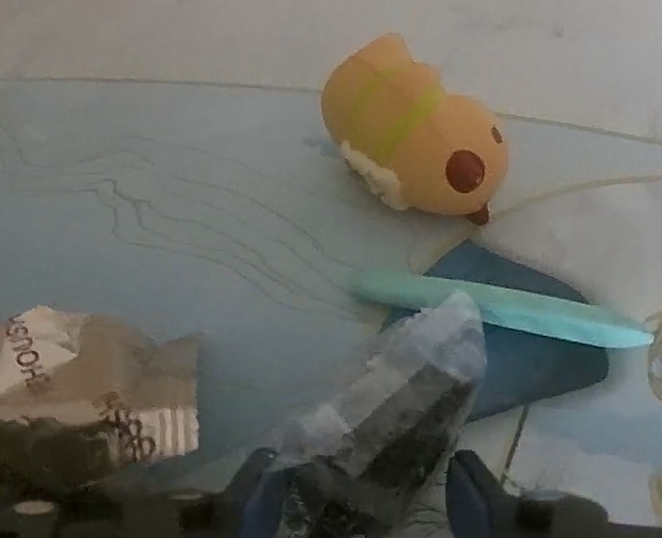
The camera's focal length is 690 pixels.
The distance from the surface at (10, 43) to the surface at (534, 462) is 44.4 centimetres.
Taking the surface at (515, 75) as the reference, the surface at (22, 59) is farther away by 9.4 centimetres.
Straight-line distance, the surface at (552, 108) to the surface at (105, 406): 23.9 centimetres.
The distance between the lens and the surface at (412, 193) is 23.4 centimetres.
